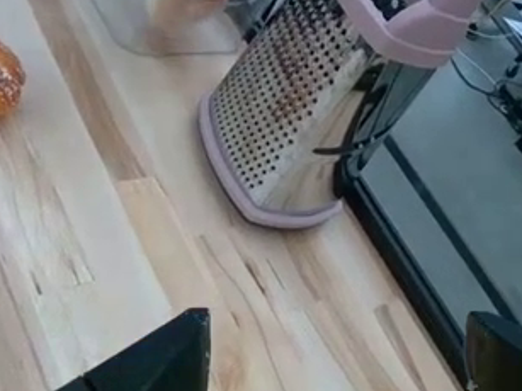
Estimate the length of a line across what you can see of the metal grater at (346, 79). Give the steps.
Actual span ≈ 12.3 cm
Endpoints: (268, 22), (395, 115)
Apparent span = sqrt((395 - 268)^2 + (115 - 22)^2) = 157 px
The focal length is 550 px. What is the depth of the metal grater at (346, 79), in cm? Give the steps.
Distance = focal length * actual span / apparent span = 550 * 12.3 / 157 = 43.1 cm
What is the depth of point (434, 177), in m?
2.341
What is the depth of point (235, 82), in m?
0.472
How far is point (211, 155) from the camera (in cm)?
48.0
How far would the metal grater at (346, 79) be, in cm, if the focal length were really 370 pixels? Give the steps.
Distance = focal length * actual span / apparent span = 370 * 12.3 / 157 = 29.0 cm
